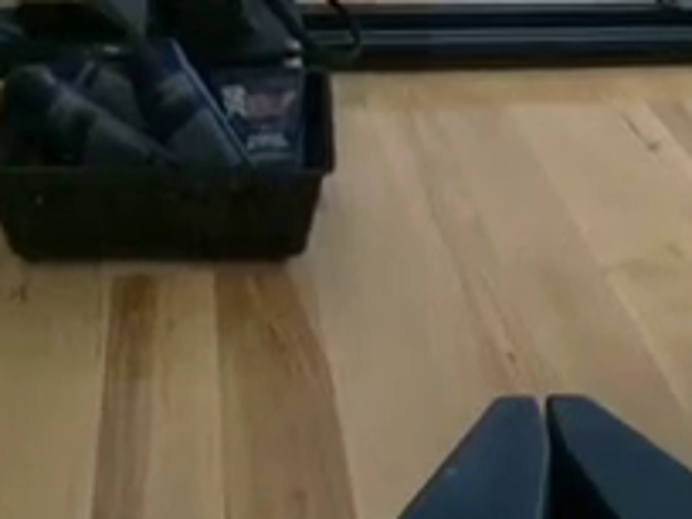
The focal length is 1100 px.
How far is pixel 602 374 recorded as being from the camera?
1.449ft

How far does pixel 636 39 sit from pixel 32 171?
421 mm

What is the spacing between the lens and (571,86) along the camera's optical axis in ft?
2.237

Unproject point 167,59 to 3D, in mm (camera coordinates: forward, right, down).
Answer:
(537, -83, -96)

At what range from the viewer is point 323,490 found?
1.264ft

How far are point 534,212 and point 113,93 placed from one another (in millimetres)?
212

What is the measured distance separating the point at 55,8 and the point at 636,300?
0.315 m

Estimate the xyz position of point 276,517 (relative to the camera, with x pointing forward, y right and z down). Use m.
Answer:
(0.374, -0.022, 0.086)

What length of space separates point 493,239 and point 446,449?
0.151 metres

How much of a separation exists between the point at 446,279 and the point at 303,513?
0.513 ft

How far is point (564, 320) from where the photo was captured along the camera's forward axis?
47.4cm

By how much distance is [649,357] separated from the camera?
45.1cm

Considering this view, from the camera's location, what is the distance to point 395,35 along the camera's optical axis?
0.711 metres

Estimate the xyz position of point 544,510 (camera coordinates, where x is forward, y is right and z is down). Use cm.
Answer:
(7.9, 1.4, 1.8)

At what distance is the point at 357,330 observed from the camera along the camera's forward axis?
0.465m

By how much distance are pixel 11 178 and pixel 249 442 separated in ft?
0.519

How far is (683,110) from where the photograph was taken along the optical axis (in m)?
0.657

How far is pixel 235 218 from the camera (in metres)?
0.491
